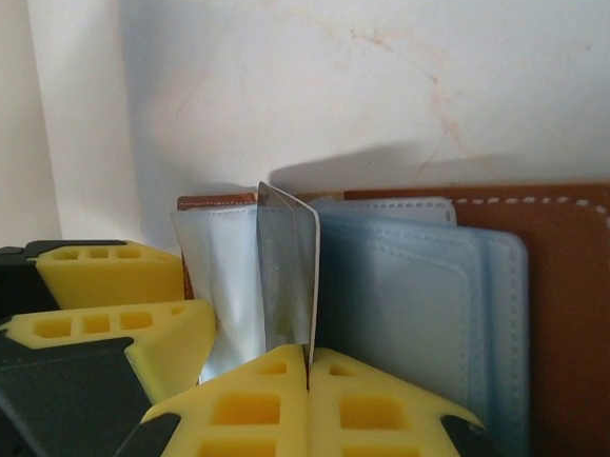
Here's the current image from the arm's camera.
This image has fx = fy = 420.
What distance is the card holder at (x=591, y=317) from the camera at?
Answer:
0.058 m.
Of the two, the grey card at (x=288, y=278) and the blue sleeves at (x=422, y=296), which one is farther back?
Answer:
The grey card.
Which is the more distant of pixel (x=182, y=359) and pixel (x=155, y=172)?
Answer:
Pixel (x=155, y=172).
Note to self: check how much farther pixel (x=17, y=173) is from the camera than pixel (x=289, y=429).
Answer:
0.484 m.
Which is nearest the camera out of pixel (x=34, y=449) and pixel (x=307, y=328)?
Answer:
Pixel (x=307, y=328).
